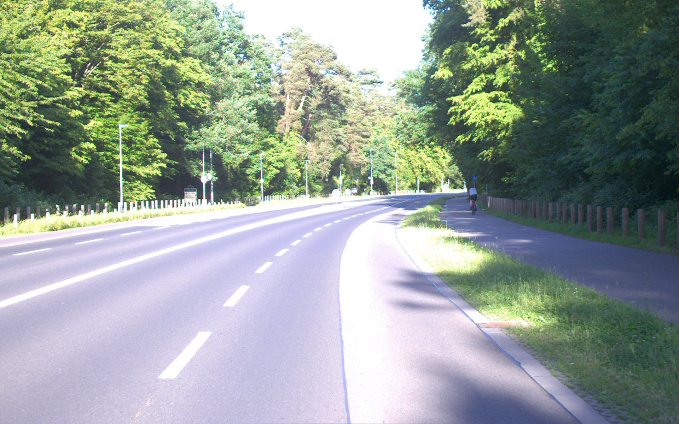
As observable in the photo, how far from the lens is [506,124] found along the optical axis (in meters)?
69.4

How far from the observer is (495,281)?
19145 millimetres

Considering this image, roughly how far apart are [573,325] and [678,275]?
24.1 feet

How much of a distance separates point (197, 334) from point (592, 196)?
92.1 ft

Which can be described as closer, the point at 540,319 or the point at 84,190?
the point at 540,319

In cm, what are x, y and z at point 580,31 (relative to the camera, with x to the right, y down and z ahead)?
(949, -683, 4719)

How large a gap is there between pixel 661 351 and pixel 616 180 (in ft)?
96.1

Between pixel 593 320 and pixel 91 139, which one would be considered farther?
pixel 91 139

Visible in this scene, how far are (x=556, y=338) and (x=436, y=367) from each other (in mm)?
2298

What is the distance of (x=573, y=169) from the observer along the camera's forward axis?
152 feet

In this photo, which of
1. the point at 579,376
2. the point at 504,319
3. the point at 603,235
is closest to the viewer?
the point at 579,376

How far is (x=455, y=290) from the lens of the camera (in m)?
18.8

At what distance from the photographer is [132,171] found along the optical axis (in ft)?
233

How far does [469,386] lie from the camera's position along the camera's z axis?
971cm

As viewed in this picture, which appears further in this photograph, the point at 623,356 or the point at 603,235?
the point at 603,235

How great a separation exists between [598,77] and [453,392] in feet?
121

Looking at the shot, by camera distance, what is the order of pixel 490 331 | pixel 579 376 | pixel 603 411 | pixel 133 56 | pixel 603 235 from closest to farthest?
pixel 603 411 < pixel 579 376 < pixel 490 331 < pixel 603 235 < pixel 133 56

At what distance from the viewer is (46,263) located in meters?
24.9

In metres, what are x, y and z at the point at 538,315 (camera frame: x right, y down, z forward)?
(2.41, 1.28, 14.52)

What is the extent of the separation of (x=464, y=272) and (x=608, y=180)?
64.9 ft

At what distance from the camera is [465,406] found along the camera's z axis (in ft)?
29.1

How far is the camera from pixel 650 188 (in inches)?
1383

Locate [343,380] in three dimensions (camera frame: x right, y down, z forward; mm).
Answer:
(53, 1393, 9829)
